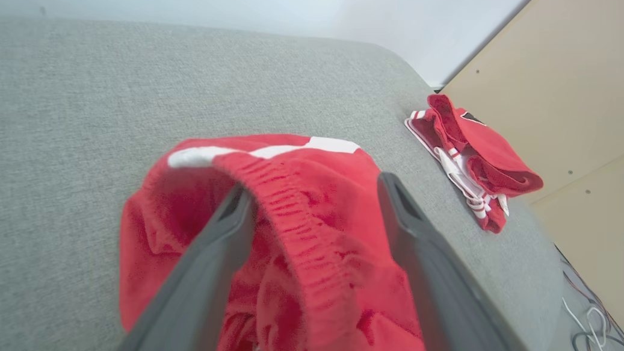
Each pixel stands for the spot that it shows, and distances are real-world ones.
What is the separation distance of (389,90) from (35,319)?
426mm

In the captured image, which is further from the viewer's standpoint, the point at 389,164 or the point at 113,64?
the point at 389,164

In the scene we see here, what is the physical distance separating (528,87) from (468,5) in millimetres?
398

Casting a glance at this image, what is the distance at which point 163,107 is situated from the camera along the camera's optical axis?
217mm

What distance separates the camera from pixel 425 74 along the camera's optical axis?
1102 millimetres

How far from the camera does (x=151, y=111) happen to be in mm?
210

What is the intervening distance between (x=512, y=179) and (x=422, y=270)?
0.313 metres

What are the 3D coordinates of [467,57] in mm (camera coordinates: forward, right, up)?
(1178, 637, 483)

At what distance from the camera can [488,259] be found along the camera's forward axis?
317 millimetres

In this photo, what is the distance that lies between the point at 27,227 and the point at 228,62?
0.212m

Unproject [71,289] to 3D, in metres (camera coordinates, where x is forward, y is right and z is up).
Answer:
(0.135, -0.111, -0.053)

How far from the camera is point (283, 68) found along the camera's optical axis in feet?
1.080

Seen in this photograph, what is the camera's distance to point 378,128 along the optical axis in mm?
346

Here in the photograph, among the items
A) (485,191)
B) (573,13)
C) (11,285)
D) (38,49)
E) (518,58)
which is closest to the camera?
(11,285)

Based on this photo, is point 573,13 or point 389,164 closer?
point 389,164

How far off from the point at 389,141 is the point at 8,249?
1.044ft

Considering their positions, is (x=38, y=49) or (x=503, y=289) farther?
(x=503, y=289)

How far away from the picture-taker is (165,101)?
0.221 meters

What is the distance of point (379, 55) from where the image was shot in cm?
50.8

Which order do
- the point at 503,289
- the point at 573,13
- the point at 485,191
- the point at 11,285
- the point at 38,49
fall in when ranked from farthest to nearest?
the point at 573,13 > the point at 485,191 > the point at 503,289 > the point at 38,49 > the point at 11,285

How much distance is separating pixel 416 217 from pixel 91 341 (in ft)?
0.484

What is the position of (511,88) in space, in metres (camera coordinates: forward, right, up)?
(1.069, 0.734, 0.322)

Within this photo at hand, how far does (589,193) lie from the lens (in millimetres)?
946
